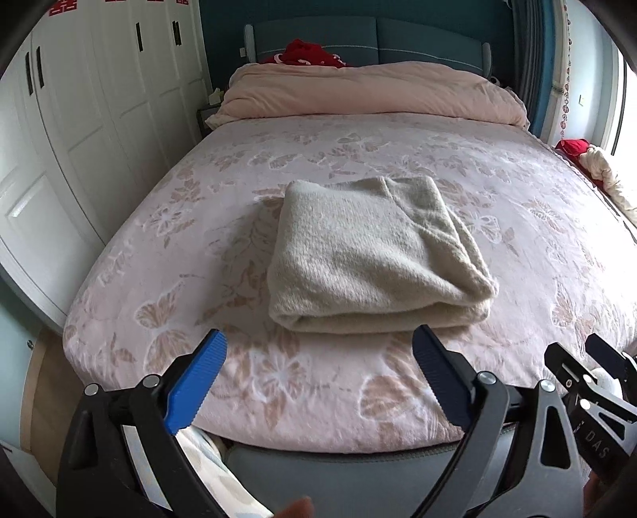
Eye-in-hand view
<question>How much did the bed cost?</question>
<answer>Can't tell from the photo</answer>
<question>What's the distance to the cream knitted garment near (374, 255) from the camera position, in metres? Roughly is fine.</question>
<answer>0.24 metres</answer>
<question>Find the distance between the pink duvet near (370, 92) and the camera. (Unit: metres) Roughly is fine.</question>
<answer>0.85 metres</answer>
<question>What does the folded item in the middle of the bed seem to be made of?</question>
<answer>Soft, fuzzy fabric</answer>
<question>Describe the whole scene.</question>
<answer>A bedroom is seen from the foot of a bed with a pale pink, patterned cover, a peach-pink bedding roll near the headboard and a folded cream cloth in the middle. White wardrobes line the left side, and a curtain hangs near a bright area on the right. Dark gripper arms, one with a blue pad, reach in from the bottom of the view.</answer>
<question>Of the two, the spot at (248, 316) and the pink butterfly-patterned bed cover near (159, 255), which is closest to the camera?</question>
<answer>the spot at (248, 316)</answer>
